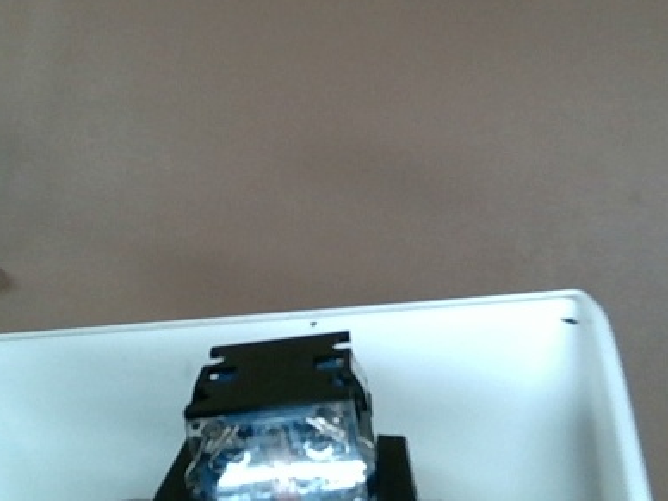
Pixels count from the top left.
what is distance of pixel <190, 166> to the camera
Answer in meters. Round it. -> I'd say 0.49 m.
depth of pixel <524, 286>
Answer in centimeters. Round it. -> The camera is 43 cm from pixel <524, 286>.
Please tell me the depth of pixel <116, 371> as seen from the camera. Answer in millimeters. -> Approximately 258 mm.
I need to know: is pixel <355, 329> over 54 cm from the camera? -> no
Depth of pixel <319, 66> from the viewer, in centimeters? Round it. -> It's roughly 47 cm from the lens.
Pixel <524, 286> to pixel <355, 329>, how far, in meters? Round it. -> They're about 0.23 m apart.
